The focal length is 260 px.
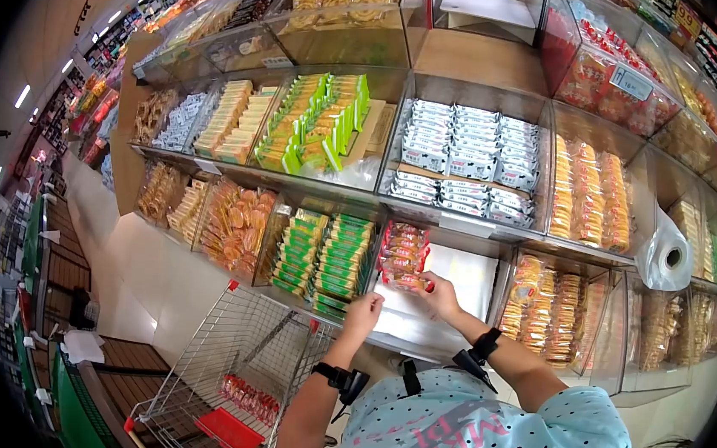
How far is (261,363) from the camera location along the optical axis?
911 millimetres

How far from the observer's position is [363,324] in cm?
44.2

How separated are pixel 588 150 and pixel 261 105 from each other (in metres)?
0.841

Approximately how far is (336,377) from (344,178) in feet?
1.204

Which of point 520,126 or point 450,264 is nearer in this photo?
point 520,126

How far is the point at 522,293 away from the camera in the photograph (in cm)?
51.6

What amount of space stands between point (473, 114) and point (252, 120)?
0.538 m

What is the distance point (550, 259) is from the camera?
572 mm

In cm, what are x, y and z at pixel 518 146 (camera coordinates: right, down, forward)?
(32.9, -15.5, 45.0)

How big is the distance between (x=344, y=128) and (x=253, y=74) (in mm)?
413

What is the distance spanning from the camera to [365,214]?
2.256 ft

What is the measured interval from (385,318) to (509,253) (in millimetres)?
338

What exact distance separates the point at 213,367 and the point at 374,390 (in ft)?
2.427

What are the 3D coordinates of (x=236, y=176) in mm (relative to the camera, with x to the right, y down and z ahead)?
(-385, -144, 751)

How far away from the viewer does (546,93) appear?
40.6cm

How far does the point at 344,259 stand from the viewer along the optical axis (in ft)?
2.164

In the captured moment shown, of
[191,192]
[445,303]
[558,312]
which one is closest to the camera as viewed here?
[445,303]

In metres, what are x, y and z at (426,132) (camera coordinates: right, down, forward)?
(0.137, -0.184, 0.496)

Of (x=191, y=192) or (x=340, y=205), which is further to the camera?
(x=191, y=192)

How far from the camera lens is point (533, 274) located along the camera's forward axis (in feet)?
1.658

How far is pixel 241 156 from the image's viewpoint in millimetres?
548

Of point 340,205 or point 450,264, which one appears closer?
point 450,264

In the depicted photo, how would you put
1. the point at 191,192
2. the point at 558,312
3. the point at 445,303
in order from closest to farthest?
the point at 445,303, the point at 558,312, the point at 191,192
